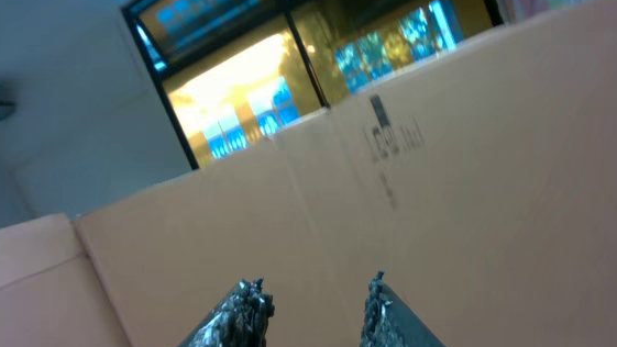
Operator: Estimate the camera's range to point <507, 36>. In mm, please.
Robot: Approximately 619mm.
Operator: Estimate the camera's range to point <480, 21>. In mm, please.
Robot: That's 2193mm.
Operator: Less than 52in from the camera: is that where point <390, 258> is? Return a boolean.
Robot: True
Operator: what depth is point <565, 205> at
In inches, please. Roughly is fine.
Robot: That's 25in.
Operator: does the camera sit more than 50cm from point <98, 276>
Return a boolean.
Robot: True
